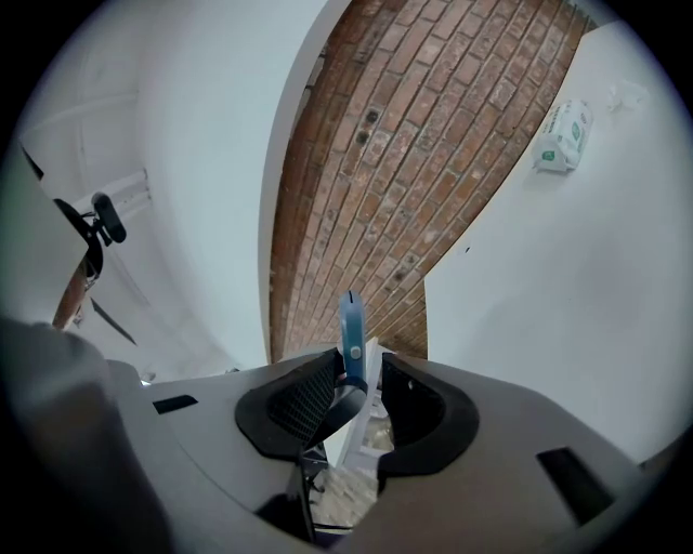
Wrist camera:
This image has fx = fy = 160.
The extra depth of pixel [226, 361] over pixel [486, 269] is 265.9 centimetres.
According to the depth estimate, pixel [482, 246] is 35.2 centimetres from the camera.
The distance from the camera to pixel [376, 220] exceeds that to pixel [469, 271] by 19.0 centimetres.
